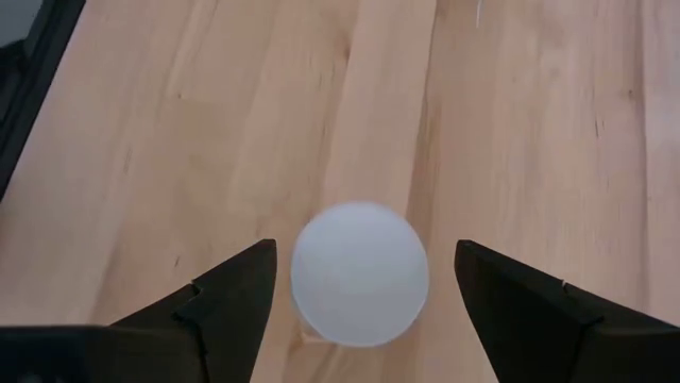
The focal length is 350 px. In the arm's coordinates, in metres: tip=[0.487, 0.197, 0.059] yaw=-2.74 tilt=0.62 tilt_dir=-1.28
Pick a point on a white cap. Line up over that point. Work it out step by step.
White cap: pixel (359, 276)
Going straight down, the gripper lands at: (372, 253)
Gap right in the picture ≈ -0.004 m
Gap up in the picture ≈ -0.007 m
Picture right, in the arm's axes = (cos(yaw), sin(yaw)) = (cos(-2.74), sin(-2.74)) = (-0.920, -0.391)
Picture up, in the arm's axes = (-sin(yaw), cos(yaw)) = (0.391, -0.920)
Move = gap right × picture right + gap up × picture up = -0.004 × (-0.920, -0.391) + (-0.007) × (0.391, -0.920) = (0.001, 0.008) m
New position = tip + move = (0.487, 0.197) + (0.001, 0.008) = (0.488, 0.205) m
Distance to move = √(0.001² + 0.008²) = 0.008 m
Lined up before moving (within 0.02 m)? 0.008 < 0.02, so yes
